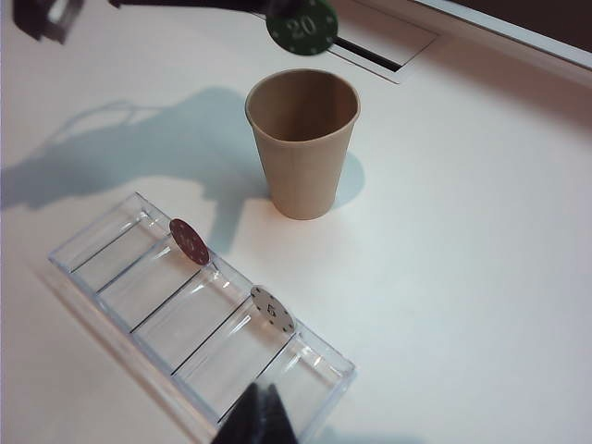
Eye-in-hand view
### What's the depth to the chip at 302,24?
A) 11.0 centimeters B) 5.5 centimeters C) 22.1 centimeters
C) 22.1 centimeters

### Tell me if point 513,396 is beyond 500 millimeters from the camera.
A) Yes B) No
B) No

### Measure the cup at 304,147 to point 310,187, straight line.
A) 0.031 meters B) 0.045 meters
B) 0.045 meters

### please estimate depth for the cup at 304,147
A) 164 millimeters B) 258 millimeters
B) 258 millimeters

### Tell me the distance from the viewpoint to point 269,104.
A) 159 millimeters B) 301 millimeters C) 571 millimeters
B) 301 millimeters

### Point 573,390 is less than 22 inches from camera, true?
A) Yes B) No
A) Yes

